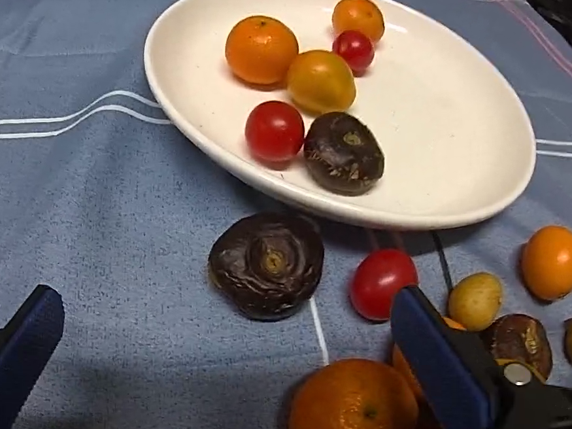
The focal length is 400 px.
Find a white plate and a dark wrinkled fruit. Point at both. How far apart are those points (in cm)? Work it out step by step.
White plate: at (448, 121), depth ≈ 24.7 cm
Dark wrinkled fruit: at (266, 262), depth ≈ 15.3 cm
Offset across the image ≈ 15.6 cm
Depth offset = 24.7 − 15.3 = 9.4 cm
Straight-line distance = √(offset across the image² + depth offset²) = √(15.6² + 9.4²) = 18.2 cm
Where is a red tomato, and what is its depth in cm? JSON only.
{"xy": [386, 271], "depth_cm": 14.8}
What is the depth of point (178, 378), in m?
0.14
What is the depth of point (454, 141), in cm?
23.2
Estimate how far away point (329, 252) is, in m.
0.18
